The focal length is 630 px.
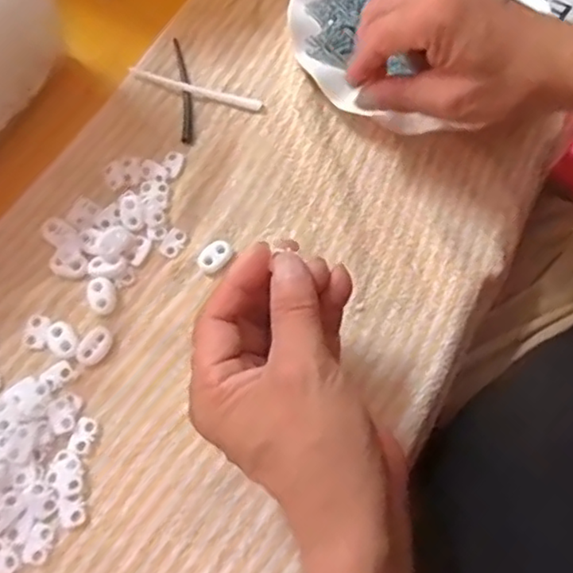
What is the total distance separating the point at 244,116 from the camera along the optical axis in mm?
420

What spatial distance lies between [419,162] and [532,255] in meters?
0.103

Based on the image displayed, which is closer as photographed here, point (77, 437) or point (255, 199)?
point (77, 437)

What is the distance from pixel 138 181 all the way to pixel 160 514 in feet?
0.631

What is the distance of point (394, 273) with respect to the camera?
15.21 inches

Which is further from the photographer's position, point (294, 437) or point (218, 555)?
point (218, 555)

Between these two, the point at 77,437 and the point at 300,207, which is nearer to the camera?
the point at 77,437

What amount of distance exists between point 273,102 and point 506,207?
0.172 metres

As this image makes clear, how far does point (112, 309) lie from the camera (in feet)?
1.256

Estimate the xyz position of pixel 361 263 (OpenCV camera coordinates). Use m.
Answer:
(0.047, -0.015, 0.389)

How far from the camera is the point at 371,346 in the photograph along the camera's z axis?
37.6 centimetres

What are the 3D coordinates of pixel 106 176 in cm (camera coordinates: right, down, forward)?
(-11.4, -7.2, 40.6)

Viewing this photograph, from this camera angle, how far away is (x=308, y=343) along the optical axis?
27.7 centimetres

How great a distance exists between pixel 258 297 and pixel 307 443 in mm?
74

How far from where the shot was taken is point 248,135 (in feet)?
1.365

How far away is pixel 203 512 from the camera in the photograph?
0.356 m

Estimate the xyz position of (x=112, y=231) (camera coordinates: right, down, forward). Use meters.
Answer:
(-0.105, -0.035, 0.391)

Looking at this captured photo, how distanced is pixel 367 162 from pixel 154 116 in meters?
0.148

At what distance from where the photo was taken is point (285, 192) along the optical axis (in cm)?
40.5

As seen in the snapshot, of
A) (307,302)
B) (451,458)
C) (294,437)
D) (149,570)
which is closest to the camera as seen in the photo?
(294,437)

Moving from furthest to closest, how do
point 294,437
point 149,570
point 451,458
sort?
1. point 451,458
2. point 149,570
3. point 294,437

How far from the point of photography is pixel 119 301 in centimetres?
38.5

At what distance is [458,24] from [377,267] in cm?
15.3
